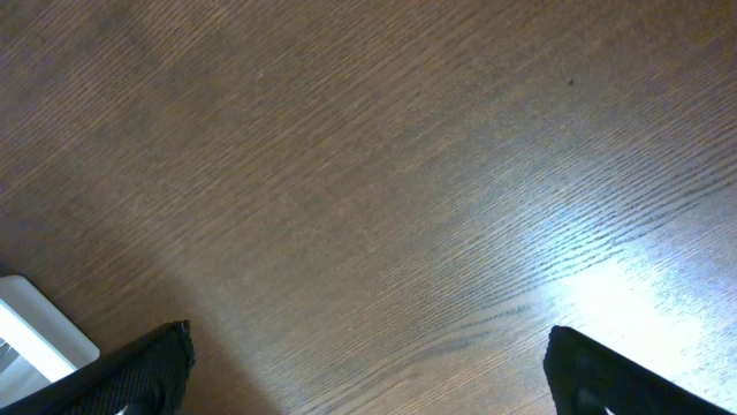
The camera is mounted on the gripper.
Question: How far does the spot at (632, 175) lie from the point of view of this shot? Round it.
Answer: around 24 centimeters

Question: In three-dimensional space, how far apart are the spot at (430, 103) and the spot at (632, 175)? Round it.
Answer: around 14 centimeters

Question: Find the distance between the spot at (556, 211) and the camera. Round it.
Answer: around 24 centimeters

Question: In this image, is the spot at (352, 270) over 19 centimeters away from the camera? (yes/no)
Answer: yes

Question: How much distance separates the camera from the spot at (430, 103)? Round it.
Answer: around 23 centimeters

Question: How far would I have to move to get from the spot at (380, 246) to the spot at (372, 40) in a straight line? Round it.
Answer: around 13 centimeters

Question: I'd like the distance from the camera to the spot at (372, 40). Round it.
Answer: around 22 centimeters

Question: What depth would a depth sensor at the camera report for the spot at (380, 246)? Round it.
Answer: around 25 centimeters

